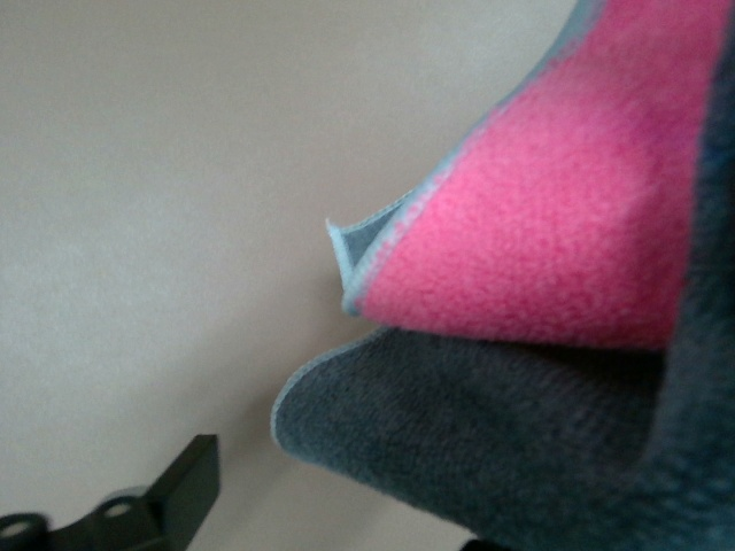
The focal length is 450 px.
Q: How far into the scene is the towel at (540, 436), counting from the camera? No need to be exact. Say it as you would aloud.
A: eighty-four millimetres
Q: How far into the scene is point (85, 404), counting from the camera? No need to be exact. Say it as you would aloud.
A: two hundred fifty-five millimetres
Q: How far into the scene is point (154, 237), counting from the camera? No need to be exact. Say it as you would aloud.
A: two hundred seventy-four millimetres
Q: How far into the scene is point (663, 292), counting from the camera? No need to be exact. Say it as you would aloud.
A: eighty millimetres
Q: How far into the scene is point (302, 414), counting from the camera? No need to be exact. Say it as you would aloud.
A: one hundred forty millimetres
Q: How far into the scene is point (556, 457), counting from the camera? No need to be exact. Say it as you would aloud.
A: eighty millimetres
